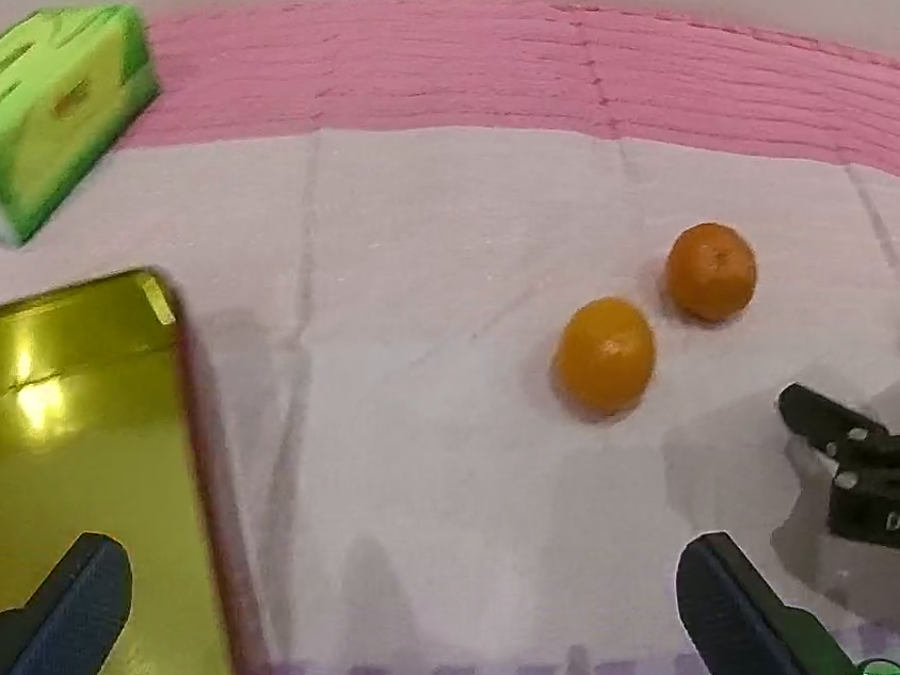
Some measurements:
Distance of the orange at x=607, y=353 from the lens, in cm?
21.1 cm
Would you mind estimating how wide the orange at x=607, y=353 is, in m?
0.033 m
